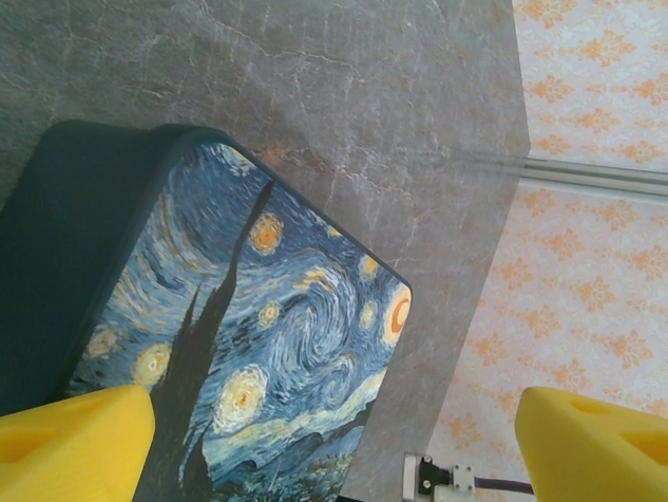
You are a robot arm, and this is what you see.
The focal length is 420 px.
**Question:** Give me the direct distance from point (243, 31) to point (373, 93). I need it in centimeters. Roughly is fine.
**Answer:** 12

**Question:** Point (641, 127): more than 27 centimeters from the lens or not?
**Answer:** yes

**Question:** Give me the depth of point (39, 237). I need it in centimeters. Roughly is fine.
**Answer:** 11

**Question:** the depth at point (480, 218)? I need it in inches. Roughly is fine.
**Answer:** 23

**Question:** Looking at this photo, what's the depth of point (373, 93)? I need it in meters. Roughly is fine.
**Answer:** 0.29

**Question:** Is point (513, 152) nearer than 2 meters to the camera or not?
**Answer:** yes

